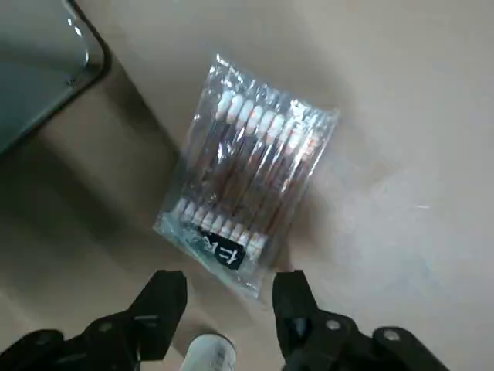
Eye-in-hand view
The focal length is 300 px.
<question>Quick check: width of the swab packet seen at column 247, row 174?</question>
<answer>7.3 centimeters</answer>
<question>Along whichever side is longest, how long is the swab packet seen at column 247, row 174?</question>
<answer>11.2 centimeters</answer>
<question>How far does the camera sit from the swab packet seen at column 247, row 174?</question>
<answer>17.0 centimeters</answer>
